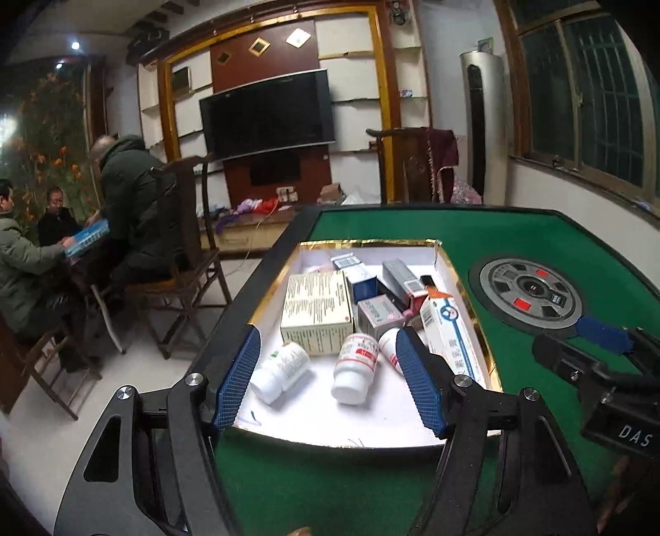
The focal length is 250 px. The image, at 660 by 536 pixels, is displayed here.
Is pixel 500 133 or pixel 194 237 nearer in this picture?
pixel 194 237

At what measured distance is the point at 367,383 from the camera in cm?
19.1

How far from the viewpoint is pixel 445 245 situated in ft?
1.480

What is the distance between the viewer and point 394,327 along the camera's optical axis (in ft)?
0.789

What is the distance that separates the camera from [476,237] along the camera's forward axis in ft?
1.546

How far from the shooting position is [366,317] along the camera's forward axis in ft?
0.819

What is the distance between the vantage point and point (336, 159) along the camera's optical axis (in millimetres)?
2126

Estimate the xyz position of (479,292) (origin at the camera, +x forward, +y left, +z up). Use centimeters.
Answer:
(31.3, -21.7, -3.1)

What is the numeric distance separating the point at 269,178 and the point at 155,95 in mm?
1719

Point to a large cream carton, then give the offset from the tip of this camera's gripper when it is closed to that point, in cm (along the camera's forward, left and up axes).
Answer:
[316, 311], offset (11.9, 1.0, -0.6)

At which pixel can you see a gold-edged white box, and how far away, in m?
(458, 280), 0.275 m

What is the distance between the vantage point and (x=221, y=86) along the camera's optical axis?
1.823 meters

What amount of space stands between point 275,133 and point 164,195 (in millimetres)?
1454

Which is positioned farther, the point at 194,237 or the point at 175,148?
the point at 175,148

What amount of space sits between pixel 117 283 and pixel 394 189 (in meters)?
2.132

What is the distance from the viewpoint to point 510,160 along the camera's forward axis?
1626 millimetres

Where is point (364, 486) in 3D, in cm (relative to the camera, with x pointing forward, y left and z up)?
(13.1, -2.7, -15.5)

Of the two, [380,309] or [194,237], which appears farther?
[194,237]

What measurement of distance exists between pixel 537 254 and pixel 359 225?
0.407 meters
